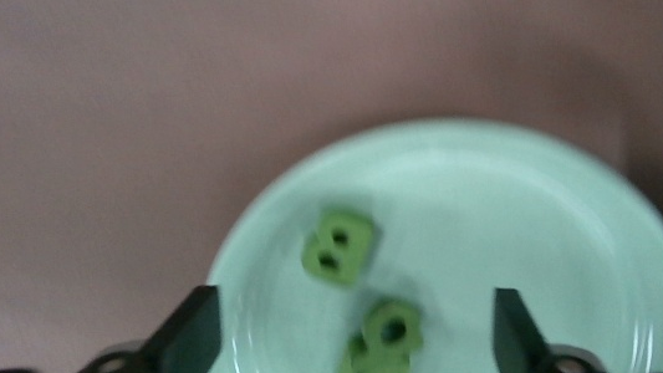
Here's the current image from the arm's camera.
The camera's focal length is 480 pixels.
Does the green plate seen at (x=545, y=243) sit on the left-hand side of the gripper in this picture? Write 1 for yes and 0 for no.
0

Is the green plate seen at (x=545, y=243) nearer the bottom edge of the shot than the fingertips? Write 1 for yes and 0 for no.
0

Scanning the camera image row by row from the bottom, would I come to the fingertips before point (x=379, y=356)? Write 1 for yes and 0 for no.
0

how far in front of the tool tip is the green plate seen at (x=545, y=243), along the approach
3.7 cm

